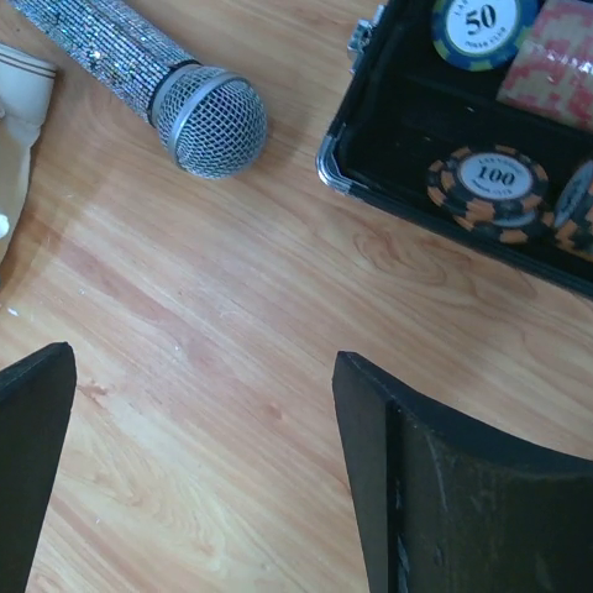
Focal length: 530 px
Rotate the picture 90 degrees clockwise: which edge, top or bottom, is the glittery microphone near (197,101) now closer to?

Top

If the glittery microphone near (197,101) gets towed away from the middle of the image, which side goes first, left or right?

Left

